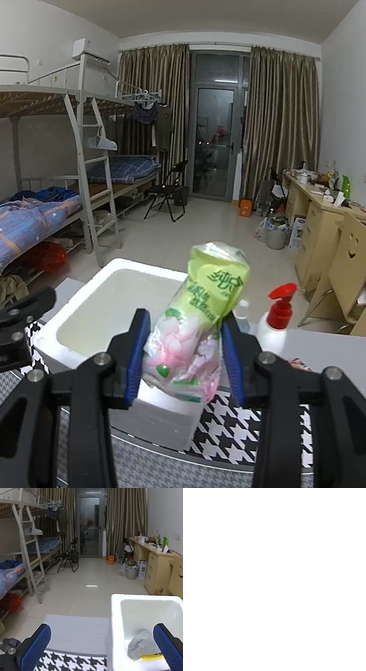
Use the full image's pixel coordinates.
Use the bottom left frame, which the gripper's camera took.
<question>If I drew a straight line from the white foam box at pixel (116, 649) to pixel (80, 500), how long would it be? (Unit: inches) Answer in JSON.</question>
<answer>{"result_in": 155.5}</answer>
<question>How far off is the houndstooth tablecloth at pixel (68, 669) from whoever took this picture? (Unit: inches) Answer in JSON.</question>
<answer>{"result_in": 9.7}</answer>
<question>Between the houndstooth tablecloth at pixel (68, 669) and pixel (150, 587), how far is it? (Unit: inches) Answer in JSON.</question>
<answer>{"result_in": 74.4}</answer>
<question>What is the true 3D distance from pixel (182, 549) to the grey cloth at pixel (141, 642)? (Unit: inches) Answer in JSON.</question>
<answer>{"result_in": 81.3}</answer>
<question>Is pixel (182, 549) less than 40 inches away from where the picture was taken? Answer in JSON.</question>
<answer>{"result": false}</answer>
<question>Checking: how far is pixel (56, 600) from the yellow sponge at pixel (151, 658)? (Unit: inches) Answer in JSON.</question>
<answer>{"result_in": 67.9}</answer>
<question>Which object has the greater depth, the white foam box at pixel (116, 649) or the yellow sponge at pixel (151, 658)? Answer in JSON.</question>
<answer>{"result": "yellow sponge"}</answer>
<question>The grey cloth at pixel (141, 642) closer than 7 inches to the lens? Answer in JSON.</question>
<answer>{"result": false}</answer>
